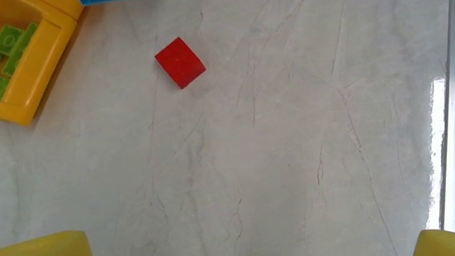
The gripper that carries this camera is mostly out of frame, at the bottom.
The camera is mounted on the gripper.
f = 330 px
Question: Would you need to slide right to line up with the lime green lego seen at (x=16, y=52)? (yes/no)
Answer: No

Question: From the fingertips, how far forward (along the gripper axis) is the lime green lego seen at (x=16, y=52), in centimetres? Roughly is fine.
Answer: 27

